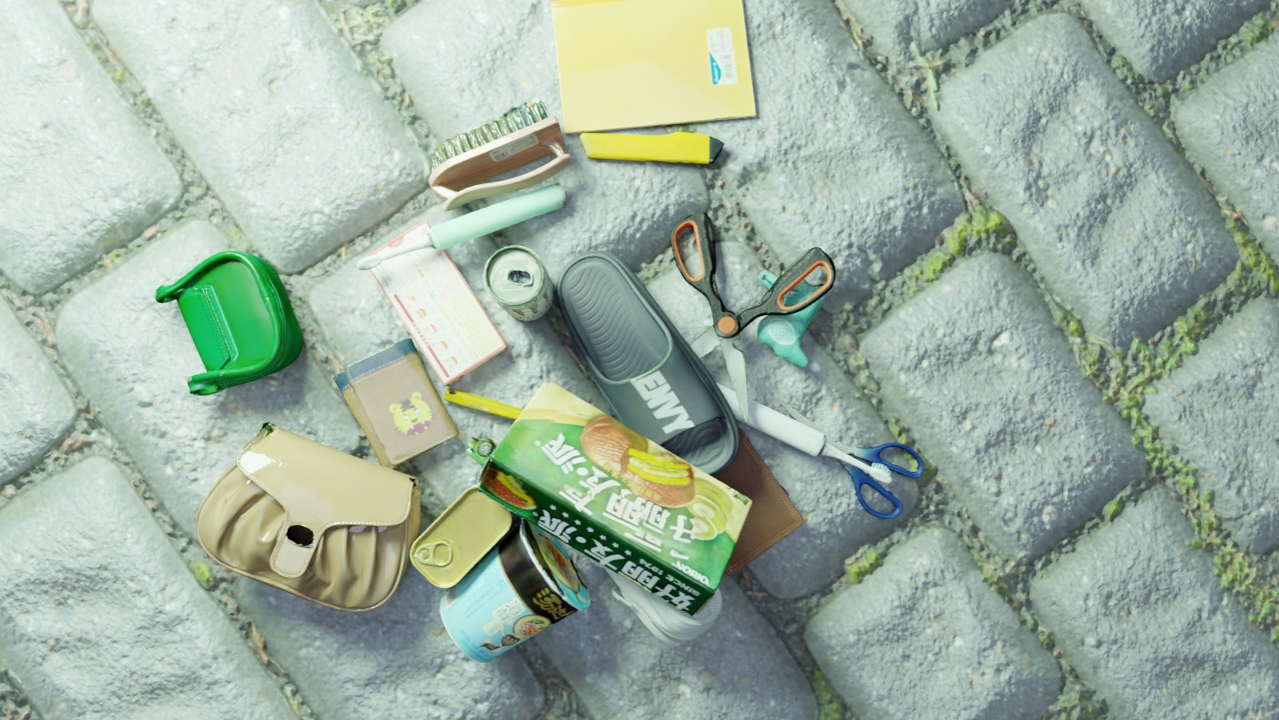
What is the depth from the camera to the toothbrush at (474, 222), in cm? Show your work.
Opposite edges: (358, 262), (566, 195)
Actual size across the line of sight ≈ 22.3 cm
Size in the image = √((566 − 358)² + (262 − 195)²) = 219 px
Focal length ≈ 920 px
Depth = focal length × actual size ÷ size in the image = 920 × 22.3 ÷ 219 = 93.7 cm
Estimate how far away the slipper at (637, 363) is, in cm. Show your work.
Opposite edges: (566, 266), (720, 471)
Actual size across the line of sight ≈ 25.4 cm
Size in the image = √((720 − 566)² + (471 − 266)²) = 256 px
Depth = focal length × actual size ÷ size in the image = 920 × 25.4 ÷ 256 = 91.3 cm
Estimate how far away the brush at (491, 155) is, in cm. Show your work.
Opposite edges: (431, 188), (561, 128)
Actual size across the line of sight ≈ 14.7 cm
Size in the image = √((561 − 431)² + (188 − 128)²) = 143 px
Depth = focal length × actual size ÷ size in the image = 920 × 14.7 ÷ 143 = 94.6 cm
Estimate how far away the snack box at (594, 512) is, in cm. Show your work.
Opposite edges: (474, 440), (720, 583)
Actual size across the line of sight ≈ 26.9 cm
Size in the image = √((720 − 474)² + (583 − 440)²) = 285 px
Depth = focal length × actual size ÷ size in the image = 920 × 26.9 ÷ 285 = 86.8 cm
